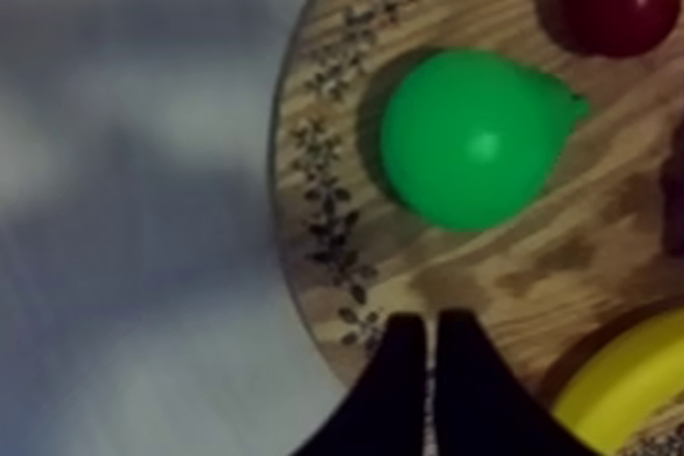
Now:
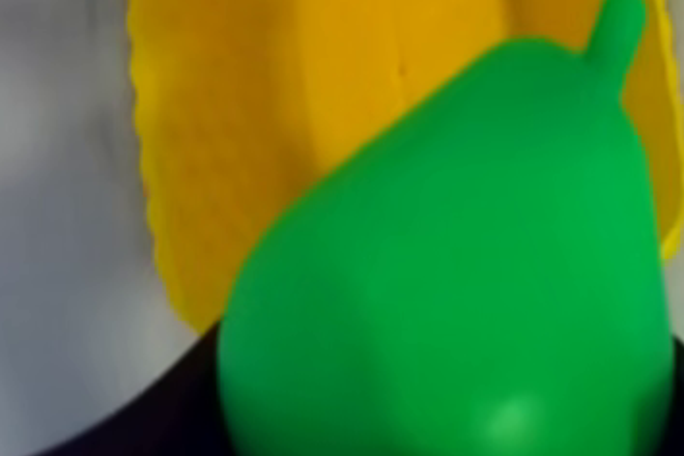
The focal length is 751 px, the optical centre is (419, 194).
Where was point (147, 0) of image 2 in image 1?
out of view
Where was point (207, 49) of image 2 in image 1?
out of view
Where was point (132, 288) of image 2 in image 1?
out of view
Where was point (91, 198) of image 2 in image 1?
out of view
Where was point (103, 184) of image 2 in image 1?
out of view
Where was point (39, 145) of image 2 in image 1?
out of view
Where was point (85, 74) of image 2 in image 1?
out of view
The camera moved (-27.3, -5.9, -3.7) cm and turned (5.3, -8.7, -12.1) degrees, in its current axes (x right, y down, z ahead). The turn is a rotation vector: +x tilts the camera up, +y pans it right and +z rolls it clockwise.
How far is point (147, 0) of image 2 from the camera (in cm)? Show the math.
Same point in image 1: out of view, so can't triangulate
Depth by eye ~ 25.3 cm
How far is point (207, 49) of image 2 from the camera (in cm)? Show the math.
Same point in image 1: out of view, so can't triangulate
Depth by eye ~ 30.5 cm
